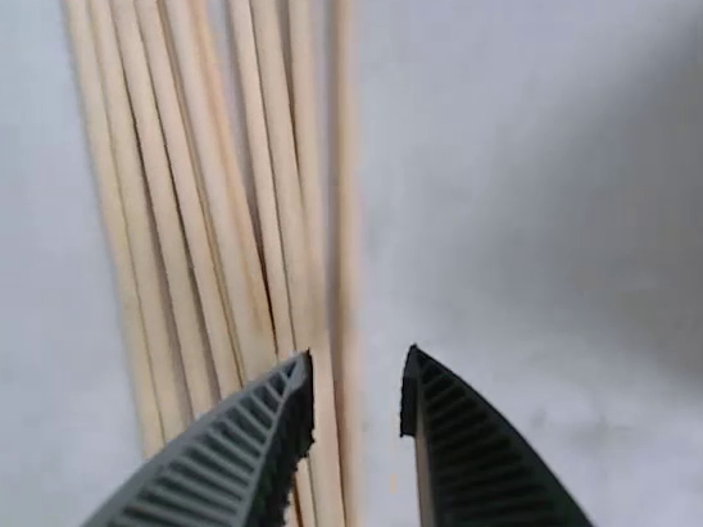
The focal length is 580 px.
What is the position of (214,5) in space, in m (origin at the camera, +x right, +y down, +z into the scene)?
(-0.034, -0.065, 0.147)

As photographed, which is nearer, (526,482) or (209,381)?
(526,482)

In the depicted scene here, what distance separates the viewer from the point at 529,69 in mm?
144

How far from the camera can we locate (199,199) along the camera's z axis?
0.510 ft

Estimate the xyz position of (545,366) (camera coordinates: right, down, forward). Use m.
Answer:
(0.053, 0.028, 0.161)

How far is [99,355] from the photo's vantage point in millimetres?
166

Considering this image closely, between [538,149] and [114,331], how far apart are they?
0.409 ft

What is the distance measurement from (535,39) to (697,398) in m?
0.105

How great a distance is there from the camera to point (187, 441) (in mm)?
102

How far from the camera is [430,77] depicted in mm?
145

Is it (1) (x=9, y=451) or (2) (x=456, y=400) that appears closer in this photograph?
(2) (x=456, y=400)

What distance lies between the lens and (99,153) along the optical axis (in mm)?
150

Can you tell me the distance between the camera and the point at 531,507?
0.289ft

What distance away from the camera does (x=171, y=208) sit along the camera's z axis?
6.09 inches

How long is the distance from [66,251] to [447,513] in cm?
12.3

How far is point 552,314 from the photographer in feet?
0.517

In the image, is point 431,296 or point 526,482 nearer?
point 526,482

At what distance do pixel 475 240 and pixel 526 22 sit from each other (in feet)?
0.178

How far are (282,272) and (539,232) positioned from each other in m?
0.068

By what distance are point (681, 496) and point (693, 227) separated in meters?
0.077

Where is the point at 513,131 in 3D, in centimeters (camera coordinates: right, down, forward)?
(4.1, -3.3, 14.8)
